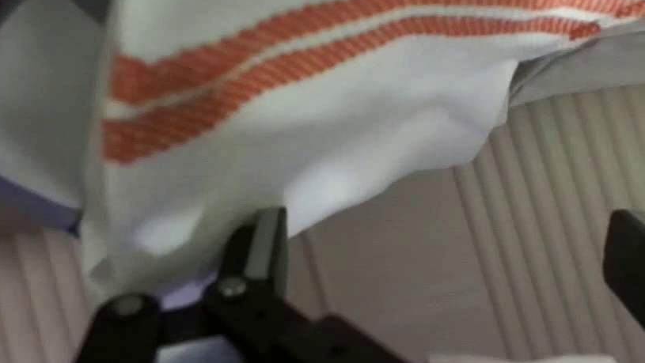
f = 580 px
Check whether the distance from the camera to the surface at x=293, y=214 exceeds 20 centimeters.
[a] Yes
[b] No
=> b
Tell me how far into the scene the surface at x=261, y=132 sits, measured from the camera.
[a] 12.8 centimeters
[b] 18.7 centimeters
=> a
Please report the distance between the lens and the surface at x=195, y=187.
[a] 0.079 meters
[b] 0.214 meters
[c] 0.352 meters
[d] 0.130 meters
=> d
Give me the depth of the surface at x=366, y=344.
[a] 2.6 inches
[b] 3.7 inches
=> b
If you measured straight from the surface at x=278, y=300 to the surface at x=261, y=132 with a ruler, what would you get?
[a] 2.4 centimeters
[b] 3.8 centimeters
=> b
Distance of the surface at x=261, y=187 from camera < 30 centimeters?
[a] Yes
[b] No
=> a
